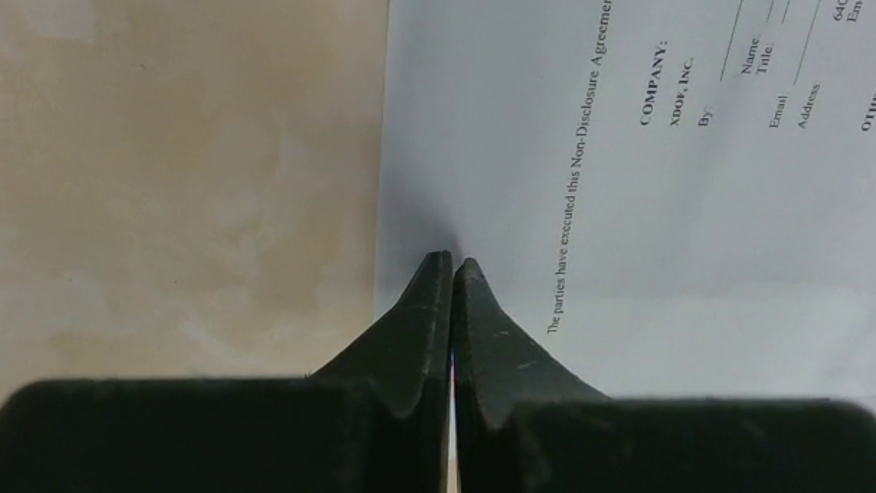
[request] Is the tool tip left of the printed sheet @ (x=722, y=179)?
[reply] Yes.
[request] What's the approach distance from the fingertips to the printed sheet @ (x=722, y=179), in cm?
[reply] 2.9 cm.
